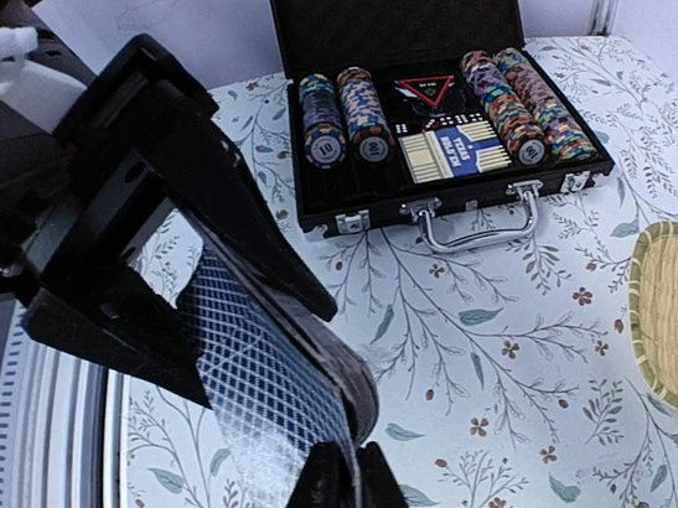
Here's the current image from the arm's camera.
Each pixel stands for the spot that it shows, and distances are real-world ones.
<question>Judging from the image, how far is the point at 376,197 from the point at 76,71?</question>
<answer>about 0.253 metres</answer>
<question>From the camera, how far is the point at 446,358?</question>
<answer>about 0.293 metres</answer>
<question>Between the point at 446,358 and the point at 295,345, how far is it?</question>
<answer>about 0.216 metres</answer>
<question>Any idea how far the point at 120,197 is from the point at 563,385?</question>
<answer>about 0.295 metres</answer>
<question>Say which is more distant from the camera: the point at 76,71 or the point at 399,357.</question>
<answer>the point at 399,357</answer>
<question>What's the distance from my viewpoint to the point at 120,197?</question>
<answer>about 0.117 metres</answer>
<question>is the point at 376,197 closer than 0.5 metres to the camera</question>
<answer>yes</answer>
